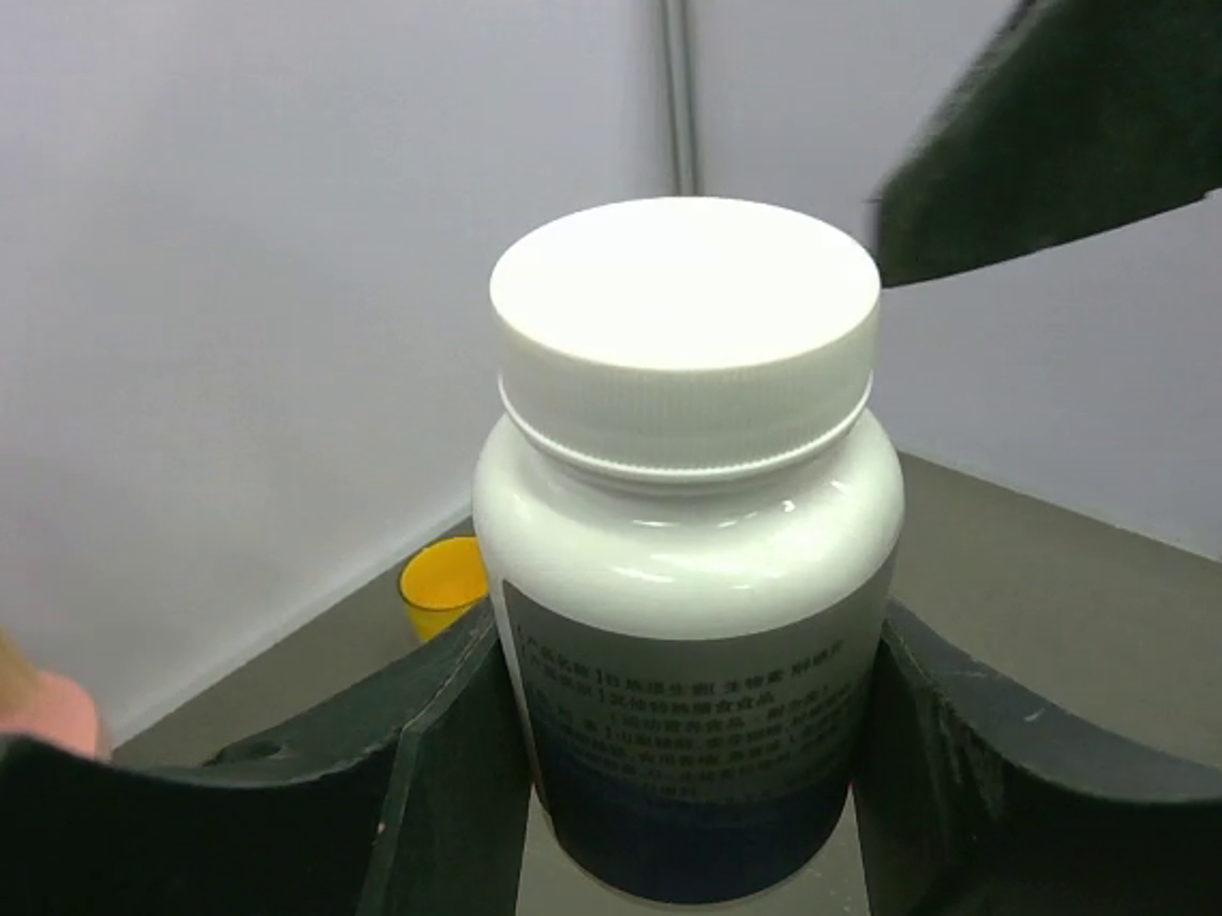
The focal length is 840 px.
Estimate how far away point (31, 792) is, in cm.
3.6
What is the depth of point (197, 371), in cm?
64.9
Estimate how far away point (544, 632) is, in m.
0.09
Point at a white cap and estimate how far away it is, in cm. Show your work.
Pixel: (692, 334)
Edges: (506, 338), (876, 338)
Apparent size = 876 − 506 = 370 px
Physical size ≈ 3.4 cm
Depth = focal length × physical size / apparent size = 840 × 3.4 / 370 = 7.7 cm
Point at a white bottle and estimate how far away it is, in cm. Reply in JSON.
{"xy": [688, 508], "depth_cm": 8.0}
